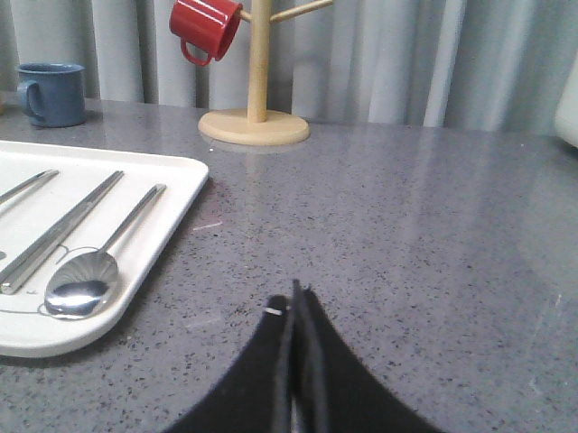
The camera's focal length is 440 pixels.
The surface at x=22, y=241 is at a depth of 31 cm.
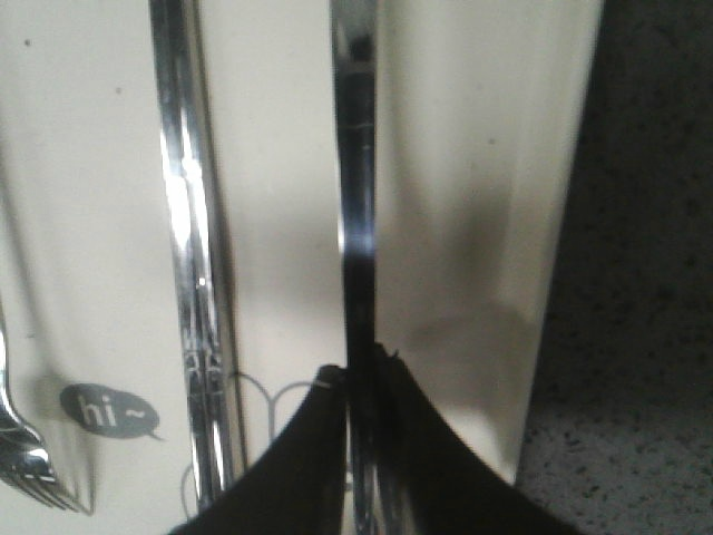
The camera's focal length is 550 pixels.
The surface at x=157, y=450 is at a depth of 16 cm.
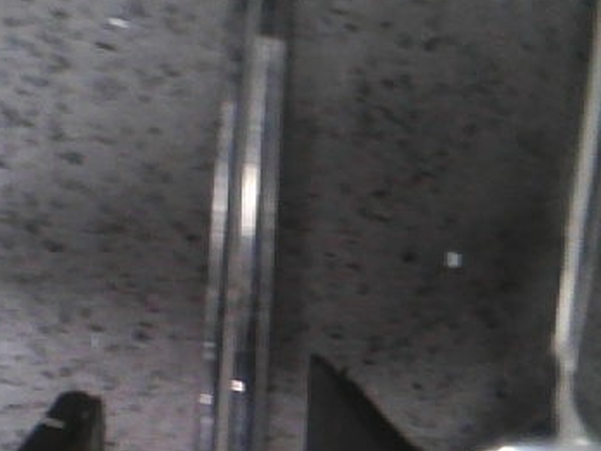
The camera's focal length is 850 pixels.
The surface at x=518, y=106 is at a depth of 17 cm.
